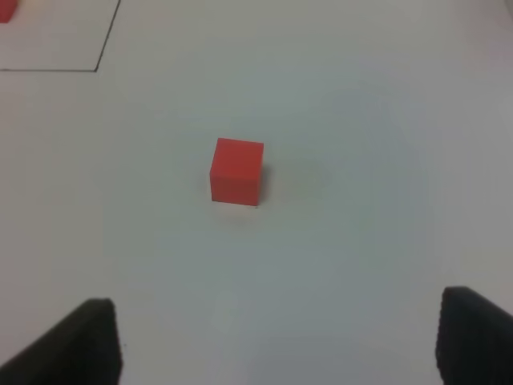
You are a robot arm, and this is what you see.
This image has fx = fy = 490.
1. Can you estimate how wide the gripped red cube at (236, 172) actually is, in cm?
3.9 centimeters, roughly.
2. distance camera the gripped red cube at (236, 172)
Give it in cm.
Around 38.4 centimeters.
